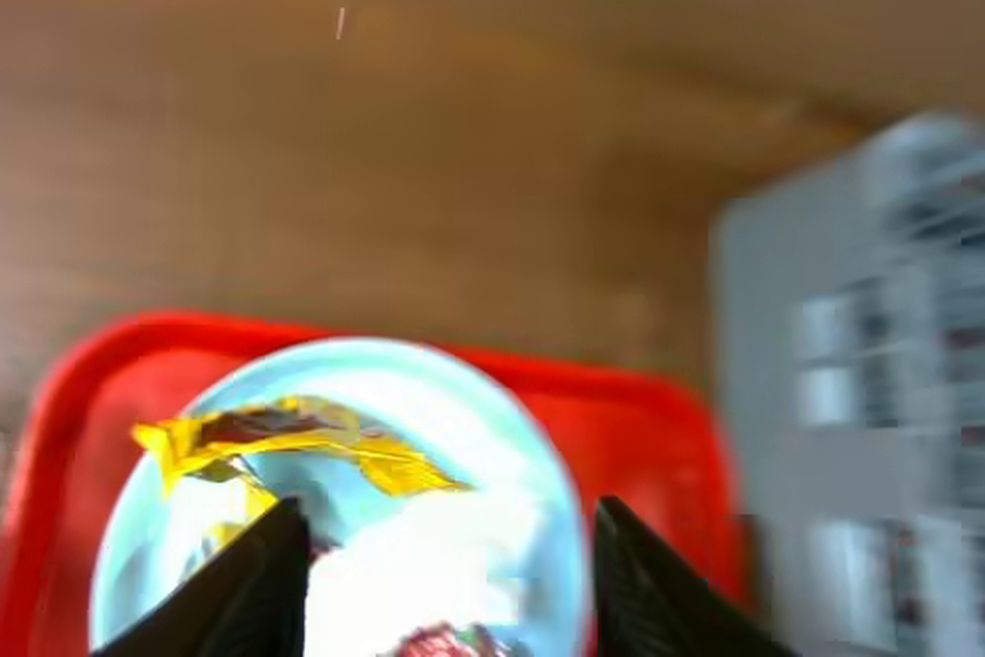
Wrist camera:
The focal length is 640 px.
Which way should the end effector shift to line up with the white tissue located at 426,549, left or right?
left
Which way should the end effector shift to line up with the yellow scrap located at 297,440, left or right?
left
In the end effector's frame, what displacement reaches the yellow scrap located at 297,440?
5.5 cm left / 7.1 cm down / 11.1 cm forward
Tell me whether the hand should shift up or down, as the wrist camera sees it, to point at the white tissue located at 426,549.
down
